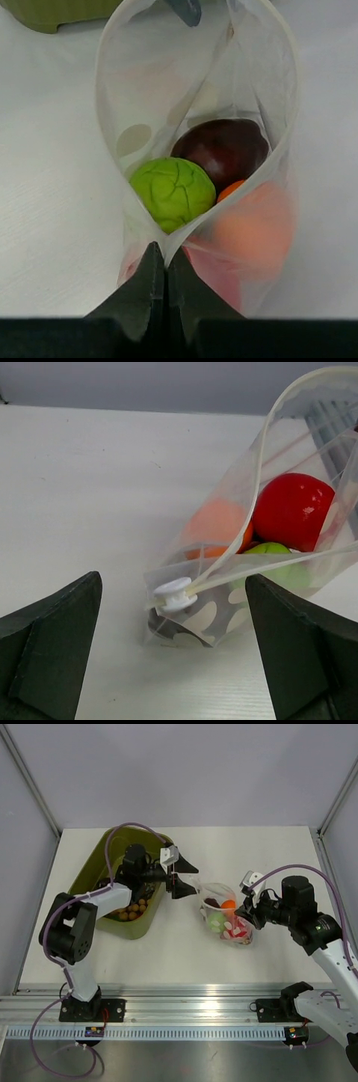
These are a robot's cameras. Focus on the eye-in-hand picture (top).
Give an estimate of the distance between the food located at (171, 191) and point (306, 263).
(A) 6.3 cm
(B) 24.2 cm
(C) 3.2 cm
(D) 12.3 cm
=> (B)
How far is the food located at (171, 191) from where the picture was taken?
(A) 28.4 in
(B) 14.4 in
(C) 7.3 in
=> (C)
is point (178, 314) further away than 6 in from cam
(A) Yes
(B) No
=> (B)
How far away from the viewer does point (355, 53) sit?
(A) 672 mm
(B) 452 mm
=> (B)
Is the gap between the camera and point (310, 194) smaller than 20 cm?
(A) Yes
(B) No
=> (B)
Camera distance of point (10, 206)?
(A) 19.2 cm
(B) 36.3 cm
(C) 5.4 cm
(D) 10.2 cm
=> (B)
